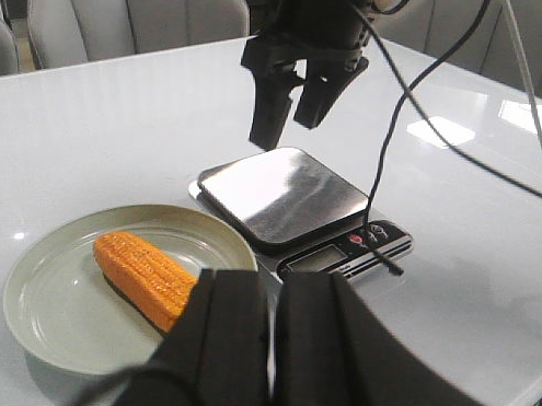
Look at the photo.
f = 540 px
For this photo, is pixel <325, 300> or pixel <424, 268> closer to the camera? Answer: pixel <325, 300>
For this photo, is pixel <80, 223> or pixel <0, 85> closer to the camera? Answer: pixel <80, 223>
For this photo, is pixel <196, 337> or pixel <23, 322> closer to the camera? Answer: pixel <196, 337>
depth of pixel <196, 232>
Measure in mm. Leave out the unit. Answer: 512
